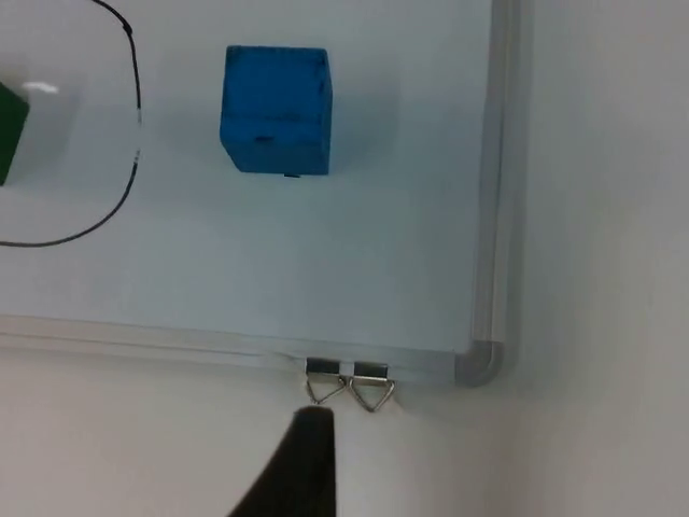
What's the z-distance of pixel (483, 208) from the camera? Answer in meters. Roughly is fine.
Approximately 0.35 meters
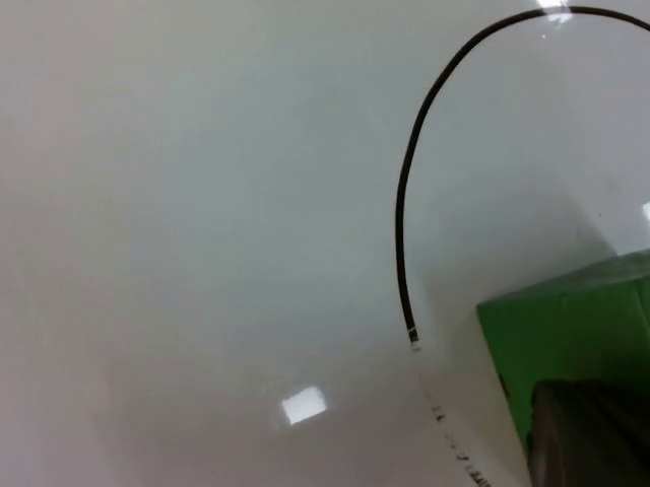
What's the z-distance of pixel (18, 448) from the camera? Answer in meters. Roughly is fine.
Approximately 0.12 meters
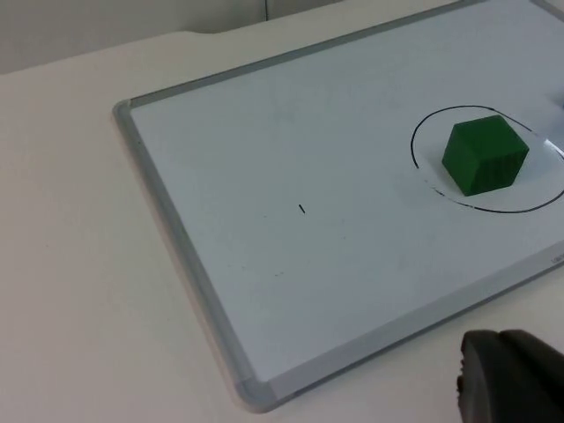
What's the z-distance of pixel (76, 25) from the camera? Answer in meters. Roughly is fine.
Approximately 0.67 meters
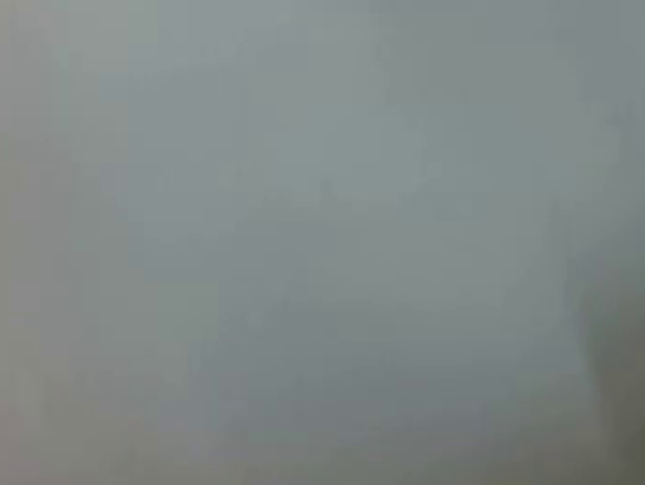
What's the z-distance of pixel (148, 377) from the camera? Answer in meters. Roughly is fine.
Approximately 0.13 meters
